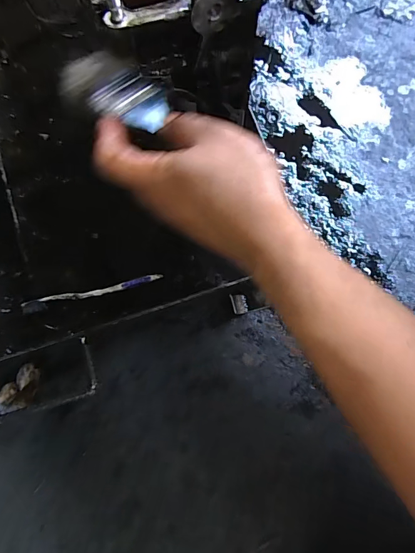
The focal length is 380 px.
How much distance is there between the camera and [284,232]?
210mm

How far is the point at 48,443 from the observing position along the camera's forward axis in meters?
0.46

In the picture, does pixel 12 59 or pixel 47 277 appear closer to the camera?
pixel 47 277

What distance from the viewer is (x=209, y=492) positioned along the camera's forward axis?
0.45 meters

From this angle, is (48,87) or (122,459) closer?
(122,459)

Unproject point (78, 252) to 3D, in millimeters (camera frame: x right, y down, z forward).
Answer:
(-172, -33, 504)

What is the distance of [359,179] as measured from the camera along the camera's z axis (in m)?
0.54

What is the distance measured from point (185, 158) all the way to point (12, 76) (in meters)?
0.50

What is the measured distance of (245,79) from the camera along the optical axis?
0.35 metres

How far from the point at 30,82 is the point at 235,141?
48.6 centimetres

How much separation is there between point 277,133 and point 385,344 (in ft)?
1.44

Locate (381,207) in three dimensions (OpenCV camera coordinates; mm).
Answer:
(244, -97, 529)

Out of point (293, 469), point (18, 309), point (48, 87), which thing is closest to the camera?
point (293, 469)

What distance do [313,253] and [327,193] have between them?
35.8 cm

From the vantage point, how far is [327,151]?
54.8cm

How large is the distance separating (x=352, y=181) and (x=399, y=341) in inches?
15.52

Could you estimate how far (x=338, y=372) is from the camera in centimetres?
20.5

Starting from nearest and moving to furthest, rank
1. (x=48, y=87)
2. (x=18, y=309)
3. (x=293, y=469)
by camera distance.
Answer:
1. (x=293, y=469)
2. (x=18, y=309)
3. (x=48, y=87)

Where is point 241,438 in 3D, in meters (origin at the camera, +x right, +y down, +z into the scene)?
(0.042, 0.194, 0.453)

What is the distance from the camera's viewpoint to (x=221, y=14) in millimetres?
274

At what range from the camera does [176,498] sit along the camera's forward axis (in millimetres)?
450

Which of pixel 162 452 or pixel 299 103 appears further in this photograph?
pixel 299 103

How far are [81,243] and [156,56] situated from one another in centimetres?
27.2
